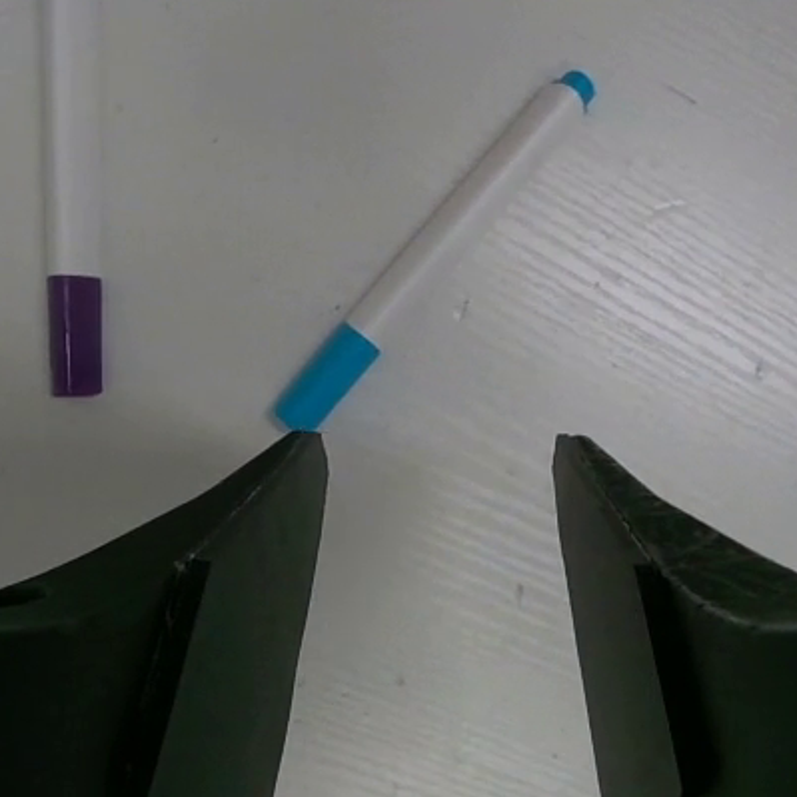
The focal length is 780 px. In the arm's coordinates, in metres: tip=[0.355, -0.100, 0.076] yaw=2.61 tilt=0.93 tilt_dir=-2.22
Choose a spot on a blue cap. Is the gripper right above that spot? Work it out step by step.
Blue cap: at (348, 354)
Where the gripper would land: (410, 432)
Error right in the image ≈ -0.016 m
Error up in the image ≈ 0.021 m
Image right, in the arm's axes = (cos(yaw), sin(yaw)) = (cos(2.61), sin(2.61)) = (-0.862, 0.507)
Image up, in the arm's axes = (-sin(yaw), cos(yaw)) = (-0.507, -0.862)
Move = error right · image right + error up · image up = -0.016 · (-0.862, 0.507) + 0.021 · (-0.507, -0.862) = (0.003, -0.026) m
Goal = tip + move = (0.355, -0.100) + (0.003, -0.026) = (0.358, -0.126) m
Distance to move = √(0.003² + (-0.026)²) = 0.026 m
Lined up (within 0.02 m)? 0.026 ≥ 0.02, so no
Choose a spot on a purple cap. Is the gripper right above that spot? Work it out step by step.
Purple cap: at (72, 294)
Where the gripper would land: (410, 432)
Error right in the image ≈ -0.084 m
Error up in the image ≈ 0.036 m
Image right, in the arm's axes = (cos(yaw), sin(yaw)) = (cos(2.61), sin(2.61)) = (-0.862, 0.507)
Image up, in the arm's axes = (-sin(yaw), cos(yaw)) = (-0.507, -0.862)
Move = error right · image right + error up · image up = -0.084 · (-0.862, 0.507) + 0.036 · (-0.507, -0.862) = (0.054, -0.074) m
Goal = tip + move = (0.355, -0.100) + (0.054, -0.074) = (0.409, -0.174) m
Distance to move = √(0.054² + (-0.074)²) = 0.092 m
Lined up (within 0.02 m)? 0.092 ≥ 0.02, so no
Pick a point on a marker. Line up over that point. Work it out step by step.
Marker: at (538, 128)
Where the gripper would land: (410, 432)
Error right in the image ≈ 0.035 m
Error up in the image ≈ 0.082 m
Image right, in the arm's axes = (cos(yaw), sin(yaw)) = (cos(2.61), sin(2.61)) = (-0.862, 0.507)
Image up, in the arm's axes = (-sin(yaw), cos(yaw)) = (-0.507, -0.862)
Move = error right · image right + error up · image up = 0.035 · (-0.862, 0.507) + 0.082 · (-0.507, -0.862) = (-0.072, -0.053) m
Goal = tip + move = (0.355, -0.100) + (-0.072, -0.053) = (0.283, -0.153) m
Distance to move = √((-0.072)² + (-0.053)²) = 0.089 m
Lined up before the move (within 0.02 m)? 0.089 ≥ 0.02, so no
